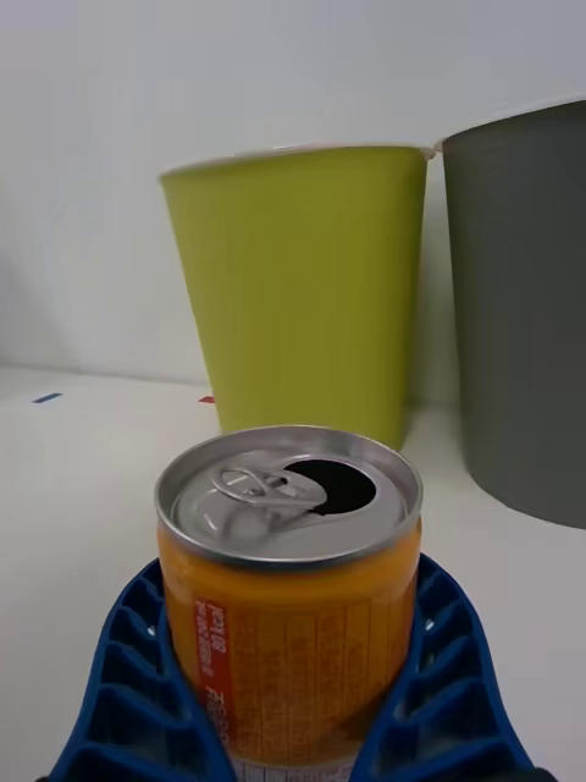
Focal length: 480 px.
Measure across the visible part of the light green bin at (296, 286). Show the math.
Actual size ≈ 16.8 cm
Edge pixels: (186, 278), (415, 297)
Size in pixels = sqrt((415 - 186)^2 + (297 - 278)^2) = 230 px
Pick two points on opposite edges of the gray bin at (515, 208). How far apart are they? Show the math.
Actual size ≈ 22.8 cm
Edge pixels: (514, 117), (514, 507)
Size in pixels = 507 - 117 = 390 px
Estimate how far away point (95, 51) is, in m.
0.506
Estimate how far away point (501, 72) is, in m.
0.370
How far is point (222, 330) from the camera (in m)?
0.341
